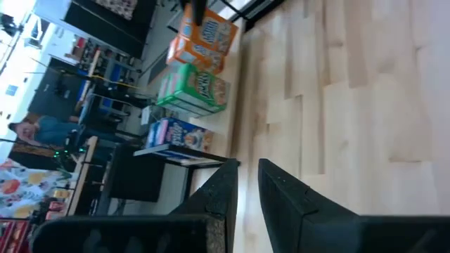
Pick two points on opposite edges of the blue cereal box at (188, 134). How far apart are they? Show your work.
Actual size ~ 12.8 cm
Endpoints: (158, 130), (211, 138)
Size in pixels = sqrt((211 - 158)**2 + (138 - 130)**2) = 54 px
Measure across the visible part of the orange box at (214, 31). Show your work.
Actual size ~ 12.4 cm
Endpoints: (182, 19), (232, 38)
Size in pixels = sqrt((232 - 182)**2 + (38 - 19)**2) = 53 px
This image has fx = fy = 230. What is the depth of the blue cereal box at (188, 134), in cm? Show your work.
Depth = focal length * actual size / size in pixels = 230 * 12.8 / 54 = 54.5 cm
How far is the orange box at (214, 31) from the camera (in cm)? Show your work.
Depth = focal length * actual size / size in pixels = 230 * 12.4 / 53 = 53.8 cm
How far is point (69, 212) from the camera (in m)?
2.366
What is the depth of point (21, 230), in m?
2.299
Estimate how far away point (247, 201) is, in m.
0.470
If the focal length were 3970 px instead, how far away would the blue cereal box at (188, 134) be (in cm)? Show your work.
Depth = focal length * actual size / size in pixels = 3970 * 12.8 / 54 = 941.0 cm
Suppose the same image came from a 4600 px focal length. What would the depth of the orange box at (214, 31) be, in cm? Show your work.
Depth = focal length * actual size / size in pixels = 4600 * 12.4 / 53 = 1076.2 cm
